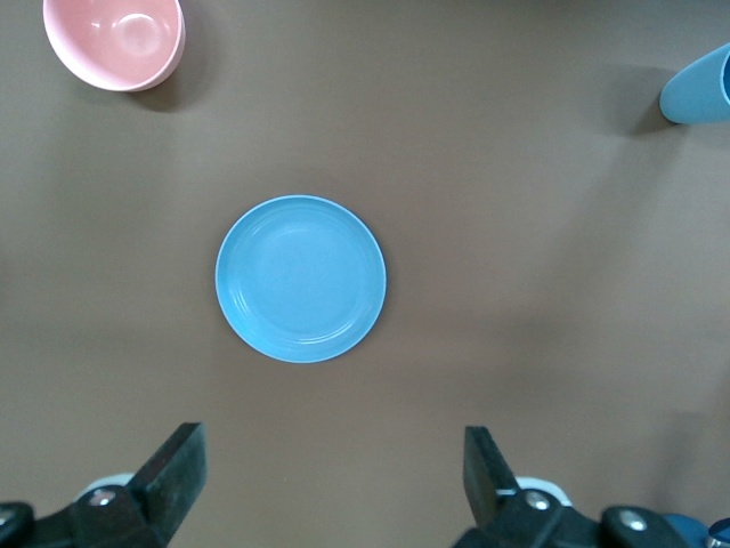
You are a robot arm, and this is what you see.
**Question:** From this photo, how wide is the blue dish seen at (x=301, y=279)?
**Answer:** Just about 20.2 centimetres.

